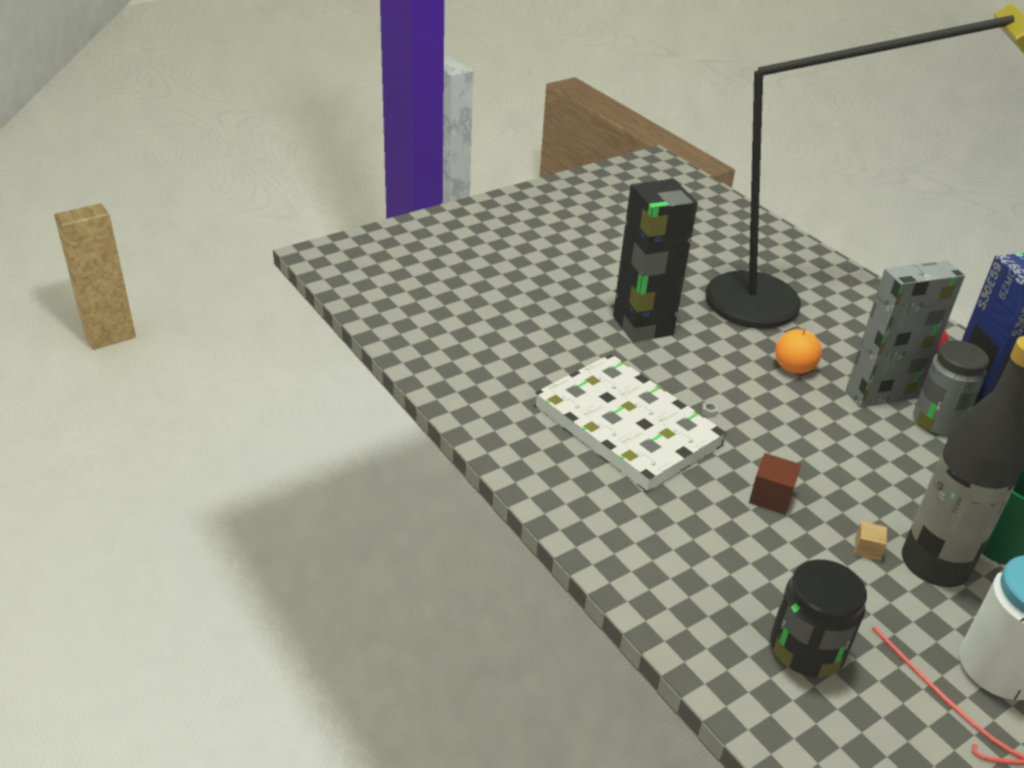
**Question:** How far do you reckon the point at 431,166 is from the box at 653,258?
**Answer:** Around 1.11 meters, point to point.

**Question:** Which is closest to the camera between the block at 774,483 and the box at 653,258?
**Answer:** Should be the block.

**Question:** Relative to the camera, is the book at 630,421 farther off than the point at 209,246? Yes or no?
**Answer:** No

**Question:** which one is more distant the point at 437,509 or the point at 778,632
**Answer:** The point at 437,509, I'd say.

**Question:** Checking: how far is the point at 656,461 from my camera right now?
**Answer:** Looks like 1.23 meters.

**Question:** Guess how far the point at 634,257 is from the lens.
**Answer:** Roughly 1.40 meters from the viewpoint.

